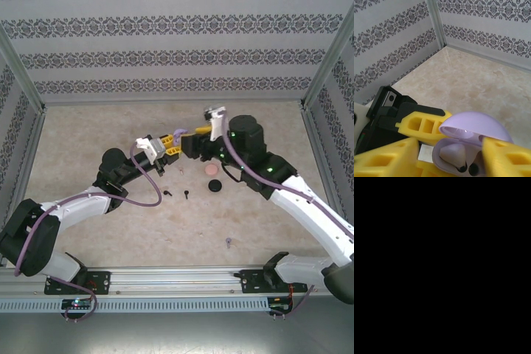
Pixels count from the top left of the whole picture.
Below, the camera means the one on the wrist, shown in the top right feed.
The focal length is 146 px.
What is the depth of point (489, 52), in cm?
67.6
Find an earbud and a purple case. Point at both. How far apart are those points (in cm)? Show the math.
Earbud: pixel (450, 152), depth: about 9.0 cm
Purple case: pixel (475, 125), depth: about 8.5 cm
Offset in the image plane: about 2.3 cm
Depth offset = 9.0 - 8.5 = 0.5 cm
Distance = sqrt(offset in the image plane^2 + depth offset^2) = sqrt(2.3^2 + 0.5^2) = 2.4 cm
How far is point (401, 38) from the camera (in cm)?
69.5
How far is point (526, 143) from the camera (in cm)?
38.3
